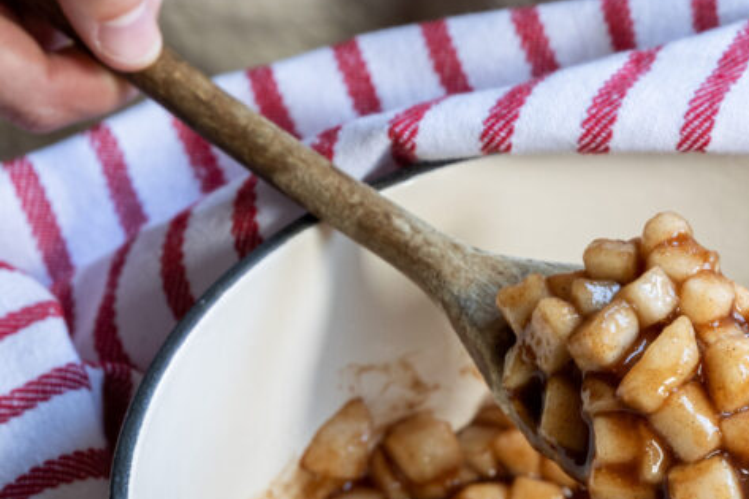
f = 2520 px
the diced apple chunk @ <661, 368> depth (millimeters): 539
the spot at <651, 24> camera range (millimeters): 669
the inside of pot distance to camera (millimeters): 652
